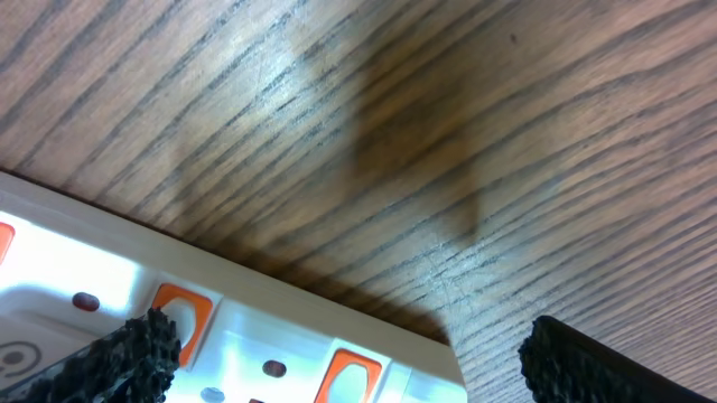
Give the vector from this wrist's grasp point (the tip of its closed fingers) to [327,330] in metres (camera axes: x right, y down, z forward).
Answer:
(-0.008, 0.004, 0.014)

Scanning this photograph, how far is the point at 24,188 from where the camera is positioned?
0.338ft

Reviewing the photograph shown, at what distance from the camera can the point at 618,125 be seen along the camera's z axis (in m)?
0.10

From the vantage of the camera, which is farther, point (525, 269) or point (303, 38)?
point (525, 269)

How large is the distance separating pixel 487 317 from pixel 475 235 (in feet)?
0.11

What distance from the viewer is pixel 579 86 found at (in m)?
0.10

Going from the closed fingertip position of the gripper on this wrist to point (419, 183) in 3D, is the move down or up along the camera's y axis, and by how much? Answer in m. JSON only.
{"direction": "up", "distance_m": 0.040}

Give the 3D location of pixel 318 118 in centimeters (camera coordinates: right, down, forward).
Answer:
(-1.0, -2.3, 10.1)

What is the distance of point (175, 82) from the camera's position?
3.81 inches

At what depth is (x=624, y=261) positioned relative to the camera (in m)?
0.12

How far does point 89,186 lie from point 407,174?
95 mm

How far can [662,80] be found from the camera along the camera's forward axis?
0.10 meters

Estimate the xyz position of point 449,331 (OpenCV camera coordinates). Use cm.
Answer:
(3.4, 4.7, 12.9)

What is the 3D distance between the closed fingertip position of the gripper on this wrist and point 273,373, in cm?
2.9

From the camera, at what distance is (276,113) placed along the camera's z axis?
10.0cm

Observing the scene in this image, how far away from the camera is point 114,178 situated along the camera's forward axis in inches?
4.22

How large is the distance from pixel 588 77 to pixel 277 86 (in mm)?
84

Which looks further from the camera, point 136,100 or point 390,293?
point 390,293

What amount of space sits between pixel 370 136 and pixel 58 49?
85 millimetres

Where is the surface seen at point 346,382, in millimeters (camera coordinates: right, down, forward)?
(-2, 54, 108)

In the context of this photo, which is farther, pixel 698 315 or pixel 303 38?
pixel 698 315

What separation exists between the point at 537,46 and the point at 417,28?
3.2 cm

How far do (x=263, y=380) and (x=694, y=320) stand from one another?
149mm

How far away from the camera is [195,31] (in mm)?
92

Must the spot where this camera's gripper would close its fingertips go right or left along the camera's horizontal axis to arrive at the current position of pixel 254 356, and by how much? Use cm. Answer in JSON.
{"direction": "left", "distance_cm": 2.8}
